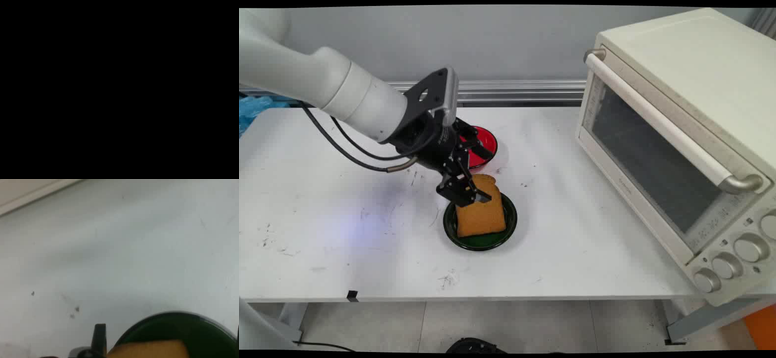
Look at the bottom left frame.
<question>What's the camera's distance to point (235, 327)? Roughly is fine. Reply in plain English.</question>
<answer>Maybe 35 cm.</answer>
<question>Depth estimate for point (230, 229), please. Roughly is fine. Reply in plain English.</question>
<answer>It's roughly 40 cm from the lens.</answer>
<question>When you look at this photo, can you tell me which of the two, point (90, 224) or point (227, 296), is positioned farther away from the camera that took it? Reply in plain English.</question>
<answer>That's point (90, 224).</answer>
